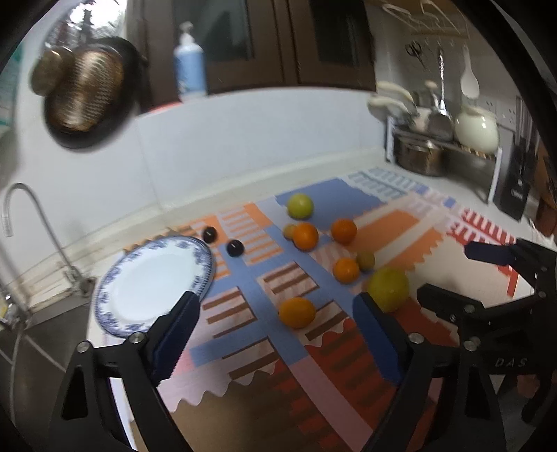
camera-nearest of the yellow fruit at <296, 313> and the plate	the yellow fruit
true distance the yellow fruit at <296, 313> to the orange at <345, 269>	83 millimetres
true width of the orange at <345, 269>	33 millimetres
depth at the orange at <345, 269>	244 millimetres
